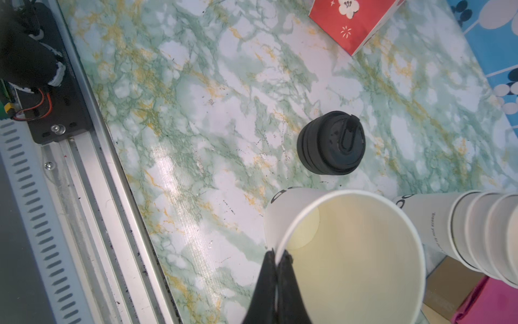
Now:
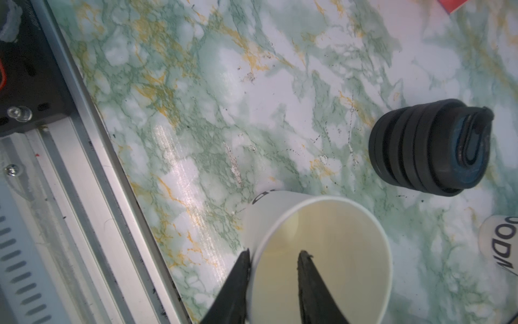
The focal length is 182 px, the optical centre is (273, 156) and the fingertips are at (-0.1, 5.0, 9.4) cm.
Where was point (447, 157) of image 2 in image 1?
[328, 147]
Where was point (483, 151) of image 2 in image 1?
[357, 143]
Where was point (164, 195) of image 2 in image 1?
[148, 182]
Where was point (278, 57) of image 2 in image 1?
[230, 88]
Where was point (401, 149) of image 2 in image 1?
[307, 146]
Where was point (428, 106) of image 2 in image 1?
[323, 116]
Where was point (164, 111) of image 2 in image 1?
[151, 125]
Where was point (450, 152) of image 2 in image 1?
[329, 144]
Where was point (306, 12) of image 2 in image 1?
[249, 59]
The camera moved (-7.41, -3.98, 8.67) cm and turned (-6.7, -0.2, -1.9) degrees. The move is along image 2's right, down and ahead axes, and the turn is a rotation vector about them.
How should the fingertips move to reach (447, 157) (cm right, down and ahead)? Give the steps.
Same point in image 1: (328, 147)
Lens distortion: small
With the camera's turn undone = (328, 147) rotated by (6.7, 0.2, 1.9) degrees = (330, 127)
Shift in x = 330 - 447 = -117 px
Pixels from centre = 330 - 273 = 57 px
Depth = (focal length × move right - pixels from centre × move ahead) / shift = (182 × (-7.41) - 57 × 8.67) / (-117) = (-1348.62 - 494.19) / (-117) = -1842.81 / (-117) = 15.8 cm
Right of the camera = (x - centre x) × depth / focal length = (447 - 273) × 15.8 / 182 = 15.1 cm
Down from the camera = (y - centre y) × depth / focal length = (157 - 156) × 15.8 / 182 = 0.1 cm
Offset = (right, down, depth) - fingertips = (15.1, 0.1, 15.8) - (-0.1, 5.0, 9.4) = (15.2, -4.9, 6.4) cm
Is that point where the fingertips would close? no
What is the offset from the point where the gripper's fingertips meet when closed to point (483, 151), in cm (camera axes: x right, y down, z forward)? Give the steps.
Same point in image 1: (357, 143)
Lens distortion: small
With the camera's turn undone = (357, 143) rotated by (6.7, 0.2, 1.9) degrees = (360, 124)
Shift in x = 360 - 483 = -123 px
Pixels from centre = 360 - 273 = 87 px
Depth = (focal length × move right - pixels from centre × move ahead) / shift = (182 × (-7.41) - 87 × 8.67) / (-123) = (-1348.62 - 754.29) / (-123) = -2102.91 / (-123) = 17.1 cm
Right of the camera ≈ 19.9 cm
Down from the camera ≈ -0.5 cm
Offset = (right, down, depth) - fingertips = (19.9, -0.5, 17.1) - (-0.1, 5.0, 9.4) = (20.0, -5.5, 7.7) cm
Is that point where the fingertips would close? no
